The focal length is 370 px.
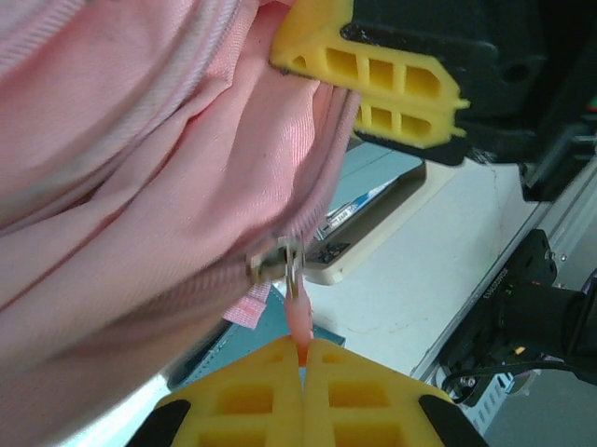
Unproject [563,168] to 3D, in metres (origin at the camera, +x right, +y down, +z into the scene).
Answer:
(0.082, -0.017, 0.113)

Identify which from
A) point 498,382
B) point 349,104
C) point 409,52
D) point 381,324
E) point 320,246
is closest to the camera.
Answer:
point 409,52

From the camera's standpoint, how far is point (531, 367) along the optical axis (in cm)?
33.4

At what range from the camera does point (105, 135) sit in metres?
0.091

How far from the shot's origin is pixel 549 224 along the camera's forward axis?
423 mm

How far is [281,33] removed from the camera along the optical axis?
0.114 metres

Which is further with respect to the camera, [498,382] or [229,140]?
[498,382]

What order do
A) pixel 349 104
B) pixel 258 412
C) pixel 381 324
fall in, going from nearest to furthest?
pixel 258 412
pixel 349 104
pixel 381 324

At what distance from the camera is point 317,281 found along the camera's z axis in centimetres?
21.6

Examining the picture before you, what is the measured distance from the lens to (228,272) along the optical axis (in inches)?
3.90

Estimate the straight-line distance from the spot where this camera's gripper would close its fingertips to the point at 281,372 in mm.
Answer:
21

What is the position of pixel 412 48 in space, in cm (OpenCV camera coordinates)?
(2.8, -4.2, 8.8)

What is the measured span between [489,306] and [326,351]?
1.059 feet

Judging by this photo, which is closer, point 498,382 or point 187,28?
point 187,28

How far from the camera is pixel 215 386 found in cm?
6.9

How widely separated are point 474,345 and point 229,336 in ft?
0.813

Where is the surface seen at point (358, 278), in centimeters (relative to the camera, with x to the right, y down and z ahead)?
(4.3, 4.1, 26.6)

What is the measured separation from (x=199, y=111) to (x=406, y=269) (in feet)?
0.759

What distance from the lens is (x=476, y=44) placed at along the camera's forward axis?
0.261 feet

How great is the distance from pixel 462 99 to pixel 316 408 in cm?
8.3

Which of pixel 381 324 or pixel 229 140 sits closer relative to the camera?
pixel 229 140

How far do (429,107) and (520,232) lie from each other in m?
0.353

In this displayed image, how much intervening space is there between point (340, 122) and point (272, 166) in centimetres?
2.6

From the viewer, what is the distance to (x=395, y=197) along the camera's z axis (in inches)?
9.46

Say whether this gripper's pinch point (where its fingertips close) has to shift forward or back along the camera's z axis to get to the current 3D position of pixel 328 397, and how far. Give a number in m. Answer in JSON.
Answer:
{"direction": "back", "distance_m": 0.028}

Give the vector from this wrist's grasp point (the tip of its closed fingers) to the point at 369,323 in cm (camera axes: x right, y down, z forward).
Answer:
(5.1, 4.0, 18.0)

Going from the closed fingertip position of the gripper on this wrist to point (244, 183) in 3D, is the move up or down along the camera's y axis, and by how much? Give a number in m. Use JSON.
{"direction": "up", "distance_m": 0.046}
